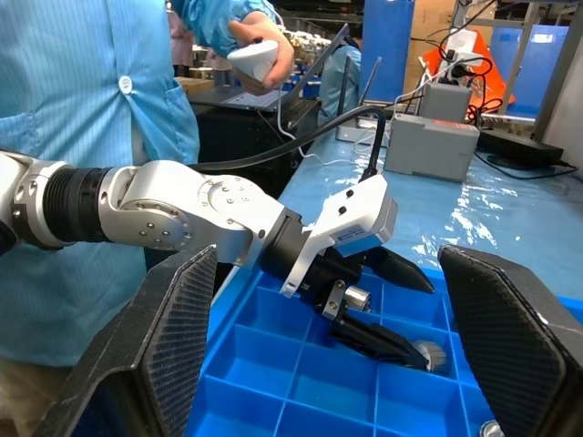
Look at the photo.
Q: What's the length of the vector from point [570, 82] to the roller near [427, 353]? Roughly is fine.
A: 103 centimeters
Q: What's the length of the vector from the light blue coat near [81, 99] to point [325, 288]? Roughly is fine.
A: 30 centimeters
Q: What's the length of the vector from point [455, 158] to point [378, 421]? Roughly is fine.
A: 62 centimeters
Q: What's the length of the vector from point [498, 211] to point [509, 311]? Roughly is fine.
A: 64 centimeters
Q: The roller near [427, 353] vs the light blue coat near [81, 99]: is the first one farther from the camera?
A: Nope
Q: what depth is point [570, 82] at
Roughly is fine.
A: 92 centimeters
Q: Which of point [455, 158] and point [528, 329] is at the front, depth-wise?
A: Point [528, 329]
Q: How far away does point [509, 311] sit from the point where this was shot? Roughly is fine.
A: 7 centimeters
